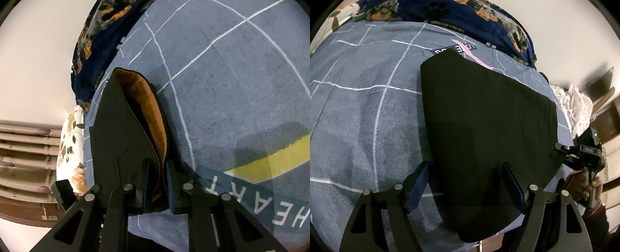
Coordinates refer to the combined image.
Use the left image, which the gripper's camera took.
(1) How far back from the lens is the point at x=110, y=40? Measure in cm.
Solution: 29.5
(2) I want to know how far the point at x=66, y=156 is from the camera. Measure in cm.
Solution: 65.8
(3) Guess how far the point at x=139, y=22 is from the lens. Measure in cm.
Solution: 24.9
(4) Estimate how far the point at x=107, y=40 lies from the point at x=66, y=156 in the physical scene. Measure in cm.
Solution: 71.9
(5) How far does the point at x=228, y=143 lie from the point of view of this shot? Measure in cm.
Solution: 8.7
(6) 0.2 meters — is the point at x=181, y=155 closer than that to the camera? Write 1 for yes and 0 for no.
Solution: 1
